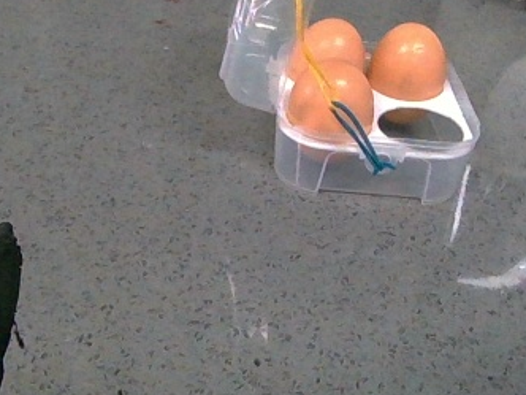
Along the gripper's forward direction, how far do the fingertips have left to the smooth orange-brown egg at x=409, y=57?
(A) 22 centimeters
(B) 6 centimeters
(C) 42 centimeters
(D) 12 centimeters
(A)

Left or right of the claw is the smooth orange-brown egg at x=409, y=57?
(A) right
(B) left
(A)

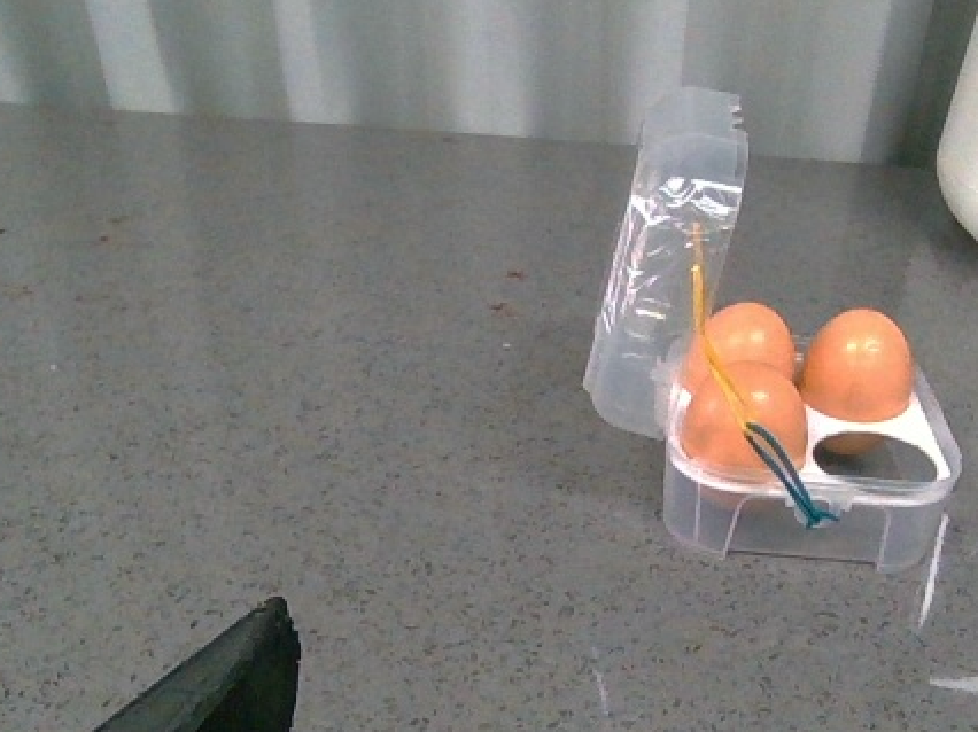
Along the gripper's forward direction, how far do the fingertips have left to the smooth orange-brown egg at x=744, y=333?
(A) 16 centimeters
(B) 11 centimeters
(C) 8 centimeters
(D) 23 centimeters
(D)

Left or right of the claw is the smooth orange-brown egg at x=744, y=333?
(A) left
(B) right
(B)

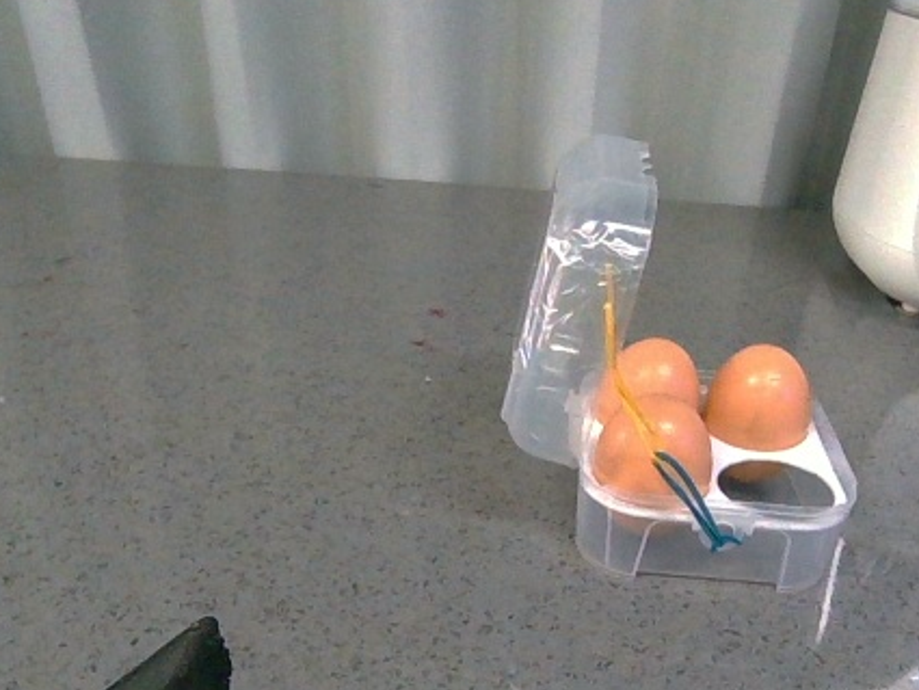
Along the gripper's forward direction, how far do the fingertips have left to the smooth orange-brown egg at x=760, y=390?
(A) 37 centimeters
(B) 22 centimeters
(B)

Left or right of the claw is the smooth orange-brown egg at x=760, y=390?
(A) right
(B) left
(A)

